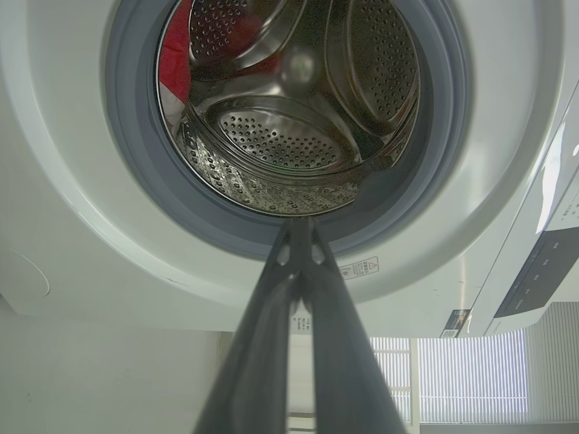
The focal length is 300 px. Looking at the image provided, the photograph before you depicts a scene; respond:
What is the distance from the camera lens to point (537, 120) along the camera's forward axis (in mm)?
250

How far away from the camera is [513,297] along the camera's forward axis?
0.382 metres

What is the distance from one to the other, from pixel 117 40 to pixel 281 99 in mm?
424

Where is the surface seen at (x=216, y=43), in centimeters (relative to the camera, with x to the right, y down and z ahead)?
(-15.0, -35.4, 60.1)

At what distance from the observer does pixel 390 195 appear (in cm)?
34.0

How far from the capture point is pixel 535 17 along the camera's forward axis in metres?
0.211

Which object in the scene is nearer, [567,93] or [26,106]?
[567,93]

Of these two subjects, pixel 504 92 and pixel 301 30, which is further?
pixel 301 30

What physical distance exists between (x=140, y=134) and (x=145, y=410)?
0.936m

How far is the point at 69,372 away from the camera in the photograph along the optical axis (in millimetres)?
634

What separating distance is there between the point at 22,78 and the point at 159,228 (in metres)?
0.199

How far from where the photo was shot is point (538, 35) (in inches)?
8.56

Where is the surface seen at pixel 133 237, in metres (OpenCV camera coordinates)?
(-0.199, 0.027, 0.389)

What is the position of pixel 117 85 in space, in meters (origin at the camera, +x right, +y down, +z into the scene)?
(-0.163, -0.125, 0.284)

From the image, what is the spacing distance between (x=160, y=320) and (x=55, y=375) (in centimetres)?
34.4

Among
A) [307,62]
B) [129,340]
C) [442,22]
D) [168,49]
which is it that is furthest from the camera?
[129,340]

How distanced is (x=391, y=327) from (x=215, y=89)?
582 mm

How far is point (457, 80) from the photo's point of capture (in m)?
0.250

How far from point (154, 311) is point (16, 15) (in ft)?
1.219

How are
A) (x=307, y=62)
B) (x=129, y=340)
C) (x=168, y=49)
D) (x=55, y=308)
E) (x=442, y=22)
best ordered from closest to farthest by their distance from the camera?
(x=442, y=22)
(x=168, y=49)
(x=55, y=308)
(x=307, y=62)
(x=129, y=340)

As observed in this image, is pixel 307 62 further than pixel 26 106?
Yes

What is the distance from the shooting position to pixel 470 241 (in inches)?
12.84

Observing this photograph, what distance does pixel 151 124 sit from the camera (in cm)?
34.7
